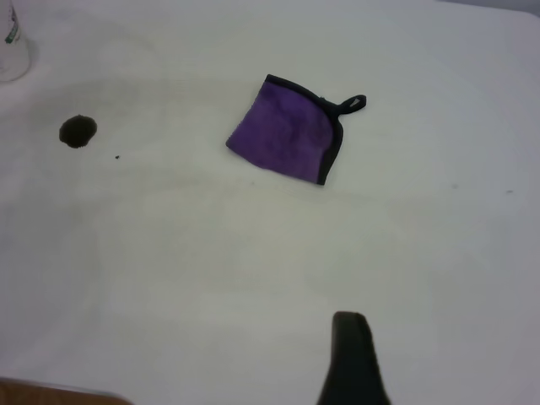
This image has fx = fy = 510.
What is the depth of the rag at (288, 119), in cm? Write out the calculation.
Physical size ≈ 11.4 cm
Edges: (254, 101), (340, 146)
Size in pixels = √((340 - 254)² + (146 - 101)²) = 97 px
Distance from the camera = focal length × physical size / size in pixels = 510 × 11.4 / 97 = 59.9 cm
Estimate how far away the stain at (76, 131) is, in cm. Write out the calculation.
Physical size ≈ 4.1 cm
Edges: (67, 144), (88, 117)
Size in pixels = √((88 - 67)² + (144 - 117)²) = 34 px
Distance from the camera = focal length × physical size / size in pixels = 510 × 4.1 / 34 = 61.5 cm
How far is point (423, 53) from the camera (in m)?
0.667
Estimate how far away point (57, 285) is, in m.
0.495
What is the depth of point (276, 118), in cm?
59.3
